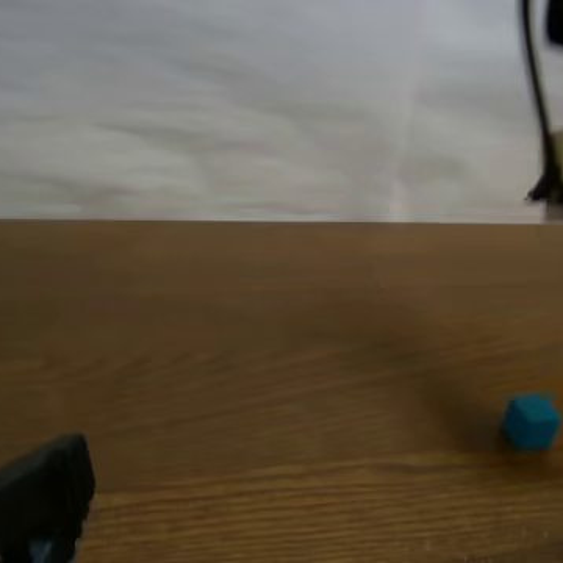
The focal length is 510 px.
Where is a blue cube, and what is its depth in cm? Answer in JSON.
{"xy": [532, 421], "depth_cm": 33.8}
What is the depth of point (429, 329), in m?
0.470
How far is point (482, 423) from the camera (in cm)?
36.8
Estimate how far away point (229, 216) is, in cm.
63.9
